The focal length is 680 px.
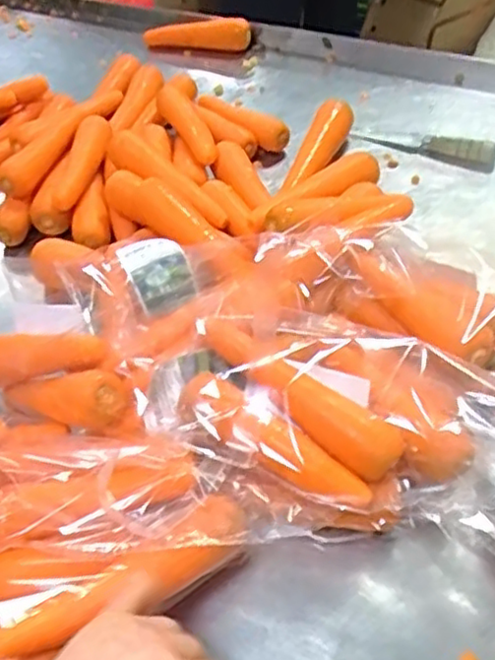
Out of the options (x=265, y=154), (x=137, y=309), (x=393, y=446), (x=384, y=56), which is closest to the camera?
(x=393, y=446)

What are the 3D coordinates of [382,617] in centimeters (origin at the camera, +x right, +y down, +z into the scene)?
(10.6, 22.5, 52.1)

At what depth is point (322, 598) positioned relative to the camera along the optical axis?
53.3 cm

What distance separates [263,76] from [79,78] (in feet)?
1.13

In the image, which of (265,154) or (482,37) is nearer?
(265,154)

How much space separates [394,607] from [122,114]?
78.7 cm

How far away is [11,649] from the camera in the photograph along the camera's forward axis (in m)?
0.44

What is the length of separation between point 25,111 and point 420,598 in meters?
0.88

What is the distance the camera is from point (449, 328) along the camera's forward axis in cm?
62.9

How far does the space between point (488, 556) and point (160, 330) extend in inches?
13.39

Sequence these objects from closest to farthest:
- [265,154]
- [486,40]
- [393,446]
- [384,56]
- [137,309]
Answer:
[393,446], [137,309], [265,154], [384,56], [486,40]

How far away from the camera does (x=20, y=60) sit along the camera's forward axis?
1249mm

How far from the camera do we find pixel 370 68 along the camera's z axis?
110.7 cm

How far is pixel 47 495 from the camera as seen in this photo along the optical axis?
20.61 inches

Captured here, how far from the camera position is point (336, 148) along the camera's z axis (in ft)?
3.08

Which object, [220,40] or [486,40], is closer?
[220,40]

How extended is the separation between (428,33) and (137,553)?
6.635 ft

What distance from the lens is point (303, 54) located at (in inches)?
45.43

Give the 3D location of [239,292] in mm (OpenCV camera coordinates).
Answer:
(-8, -36, 656)

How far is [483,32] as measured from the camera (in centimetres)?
218.3

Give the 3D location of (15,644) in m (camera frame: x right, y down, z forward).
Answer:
(-0.157, 0.213, 0.442)

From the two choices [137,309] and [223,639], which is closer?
[223,639]

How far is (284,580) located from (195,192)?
1.537 feet
